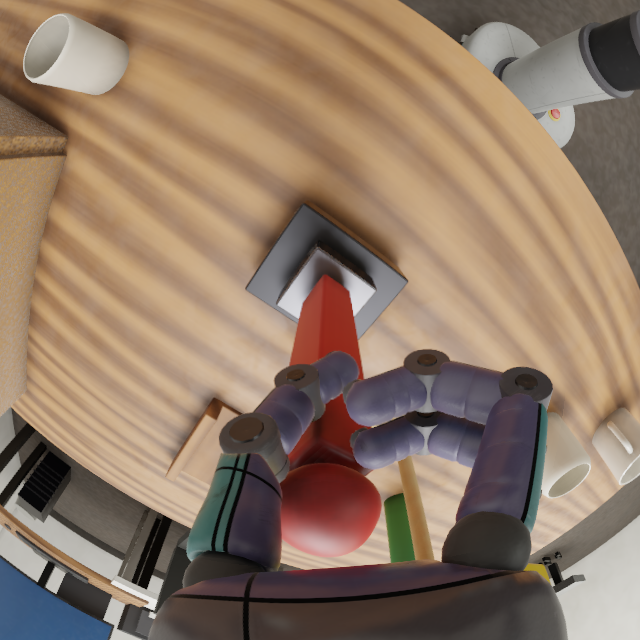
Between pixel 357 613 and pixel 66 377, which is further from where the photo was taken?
pixel 66 377

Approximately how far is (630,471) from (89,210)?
92.6 cm

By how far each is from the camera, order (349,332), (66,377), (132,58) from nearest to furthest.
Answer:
1. (349,332)
2. (132,58)
3. (66,377)

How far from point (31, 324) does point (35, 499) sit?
7.215ft

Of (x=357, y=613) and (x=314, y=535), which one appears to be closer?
(x=357, y=613)

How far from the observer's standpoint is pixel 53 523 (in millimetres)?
2118

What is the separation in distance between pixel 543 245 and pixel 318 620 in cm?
37.5

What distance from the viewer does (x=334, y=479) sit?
7.3 centimetres

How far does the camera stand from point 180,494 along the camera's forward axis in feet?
1.573

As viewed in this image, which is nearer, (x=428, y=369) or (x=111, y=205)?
(x=428, y=369)

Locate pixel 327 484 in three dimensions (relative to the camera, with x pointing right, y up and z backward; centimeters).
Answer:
(0.2, -4.0, -7.1)

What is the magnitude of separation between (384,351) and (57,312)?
0.435 metres

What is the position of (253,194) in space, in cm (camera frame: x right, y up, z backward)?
(-6.2, 11.7, -27.5)

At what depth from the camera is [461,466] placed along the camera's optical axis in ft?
1.390

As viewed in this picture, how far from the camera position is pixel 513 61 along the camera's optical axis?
0.514m

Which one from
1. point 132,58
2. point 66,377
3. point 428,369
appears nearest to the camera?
point 428,369

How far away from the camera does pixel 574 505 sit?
0.521 metres

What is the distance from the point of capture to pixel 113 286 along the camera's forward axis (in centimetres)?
31.6

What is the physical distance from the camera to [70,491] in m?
1.903

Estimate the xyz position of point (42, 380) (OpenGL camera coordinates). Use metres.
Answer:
(-0.473, -0.103, -0.388)

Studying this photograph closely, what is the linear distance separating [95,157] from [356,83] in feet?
0.921

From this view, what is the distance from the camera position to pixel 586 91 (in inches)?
13.02

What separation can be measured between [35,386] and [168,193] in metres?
0.449
